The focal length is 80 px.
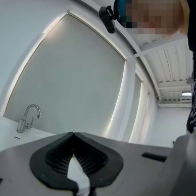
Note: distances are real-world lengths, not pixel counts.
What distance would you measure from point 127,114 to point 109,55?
1.187 m

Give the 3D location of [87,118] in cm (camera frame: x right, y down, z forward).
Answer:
(-14.0, 29.5, 107.6)

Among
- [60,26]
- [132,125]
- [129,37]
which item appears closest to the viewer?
[60,26]

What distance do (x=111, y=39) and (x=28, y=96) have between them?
1.776 meters

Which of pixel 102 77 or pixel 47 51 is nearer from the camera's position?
pixel 47 51

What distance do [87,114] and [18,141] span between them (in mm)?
870

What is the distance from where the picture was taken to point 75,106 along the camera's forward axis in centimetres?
93.9

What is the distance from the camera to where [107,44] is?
4.651 ft

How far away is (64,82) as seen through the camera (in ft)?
2.689

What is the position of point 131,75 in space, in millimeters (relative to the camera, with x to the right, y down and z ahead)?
(763, -478, 1678)

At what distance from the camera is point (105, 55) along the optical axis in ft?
4.444

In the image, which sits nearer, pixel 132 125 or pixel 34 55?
pixel 34 55

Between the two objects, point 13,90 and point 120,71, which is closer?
point 13,90

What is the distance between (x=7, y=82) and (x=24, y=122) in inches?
15.01

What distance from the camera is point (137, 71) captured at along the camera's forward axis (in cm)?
216.0

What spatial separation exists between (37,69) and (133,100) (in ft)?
7.227

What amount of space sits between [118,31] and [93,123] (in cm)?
192.3

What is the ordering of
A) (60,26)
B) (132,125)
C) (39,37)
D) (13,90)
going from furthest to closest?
(132,125) > (60,26) > (39,37) > (13,90)

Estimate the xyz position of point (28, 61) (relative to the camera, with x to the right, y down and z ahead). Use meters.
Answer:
(-0.705, -0.406, 0.532)

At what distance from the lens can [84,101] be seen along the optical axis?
1.030m

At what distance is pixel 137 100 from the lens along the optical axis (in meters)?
2.230

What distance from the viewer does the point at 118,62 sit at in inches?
64.35

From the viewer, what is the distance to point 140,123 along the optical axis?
6.895ft
